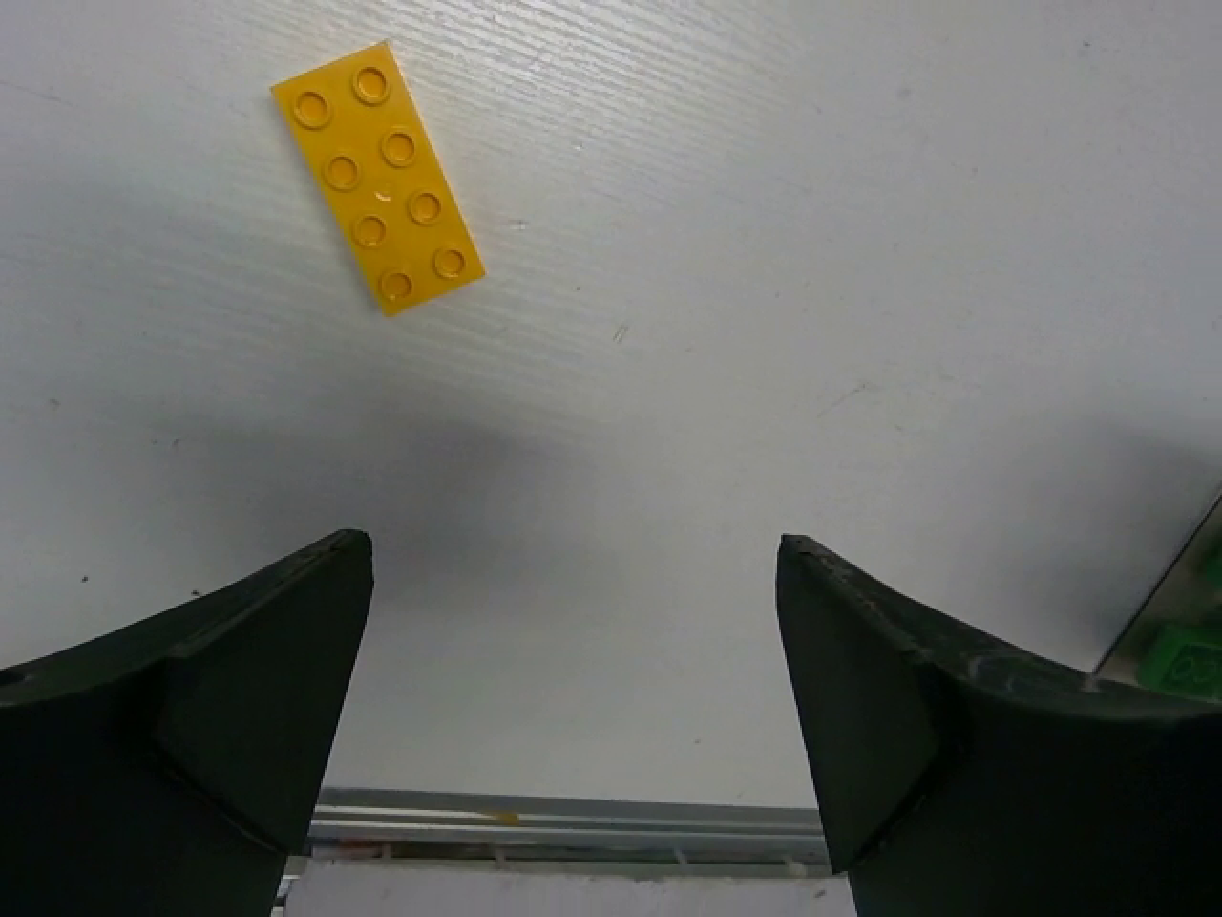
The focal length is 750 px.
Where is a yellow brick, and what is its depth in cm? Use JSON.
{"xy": [350, 113], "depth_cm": 19.0}
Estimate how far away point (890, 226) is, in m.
0.26
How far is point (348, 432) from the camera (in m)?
0.24
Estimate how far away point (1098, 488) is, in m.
0.34
